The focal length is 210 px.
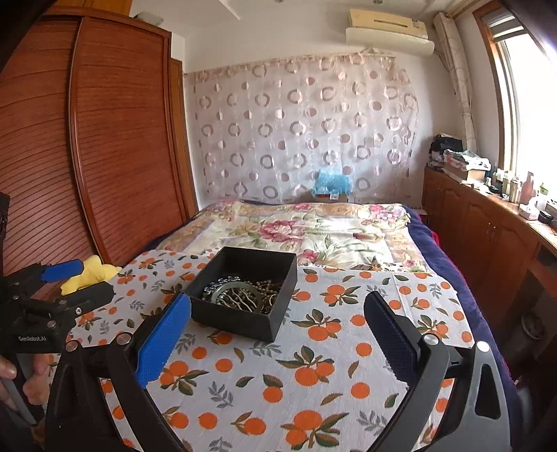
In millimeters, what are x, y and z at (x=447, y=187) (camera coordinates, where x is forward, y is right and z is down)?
(1322, 1393, -386)

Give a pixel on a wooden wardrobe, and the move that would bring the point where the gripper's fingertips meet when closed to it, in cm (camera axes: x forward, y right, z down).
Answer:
(104,156), offset (57.1, -80.1, -39.7)

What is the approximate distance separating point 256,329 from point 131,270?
350mm

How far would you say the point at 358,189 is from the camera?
6.436ft

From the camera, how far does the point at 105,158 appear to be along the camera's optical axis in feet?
2.327

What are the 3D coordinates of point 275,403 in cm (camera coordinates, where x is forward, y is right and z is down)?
(17.0, -0.2, 17.4)

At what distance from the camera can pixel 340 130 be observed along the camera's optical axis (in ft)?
5.844

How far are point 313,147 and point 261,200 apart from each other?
765mm

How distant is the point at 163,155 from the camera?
3.693 ft

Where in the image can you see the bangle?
(236,294)

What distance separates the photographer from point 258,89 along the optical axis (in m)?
1.728

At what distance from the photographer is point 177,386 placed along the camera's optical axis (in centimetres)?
18.3

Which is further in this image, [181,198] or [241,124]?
[241,124]

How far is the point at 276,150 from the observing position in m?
1.978

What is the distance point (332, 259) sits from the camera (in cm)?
87.7

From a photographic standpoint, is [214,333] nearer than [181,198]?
Yes

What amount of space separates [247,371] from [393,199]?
2125 millimetres

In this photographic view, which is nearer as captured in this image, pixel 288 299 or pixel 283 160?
pixel 288 299

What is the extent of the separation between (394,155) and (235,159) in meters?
1.590
